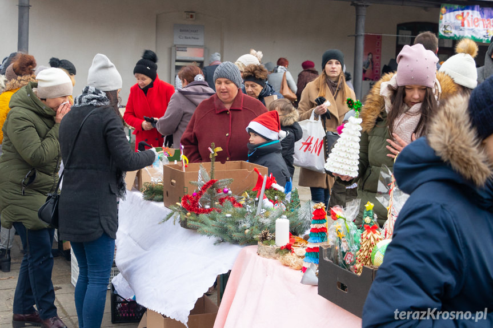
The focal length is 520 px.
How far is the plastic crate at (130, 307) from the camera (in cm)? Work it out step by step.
Edges: (112, 284), (112, 323)
True span ≈ 30.9 cm
Apparent span = 323 - 284 = 39 px
Depth = focal length * true span / apparent span = 520 * 30.9 / 39 = 412.0 cm
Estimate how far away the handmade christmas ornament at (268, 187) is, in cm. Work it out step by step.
Edges: (270, 173), (270, 209)
True span ≈ 21.8 cm
Apparent span = 209 - 173 = 36 px
Depth = focal length * true span / apparent span = 520 * 21.8 / 36 = 314.9 cm
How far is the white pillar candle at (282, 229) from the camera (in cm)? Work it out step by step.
Edges: (282, 215), (282, 246)
True span ≈ 15.1 cm
Apparent span = 246 - 215 = 31 px
Depth = focal length * true span / apparent span = 520 * 15.1 / 31 = 253.3 cm
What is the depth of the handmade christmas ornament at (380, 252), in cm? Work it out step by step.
Edges: (386, 239), (375, 266)
True span ≈ 10.5 cm
Apparent span = sqrt((386 - 375)^2 + (266 - 239)^2) = 29 px
Depth = focal length * true span / apparent span = 520 * 10.5 / 29 = 188.3 cm
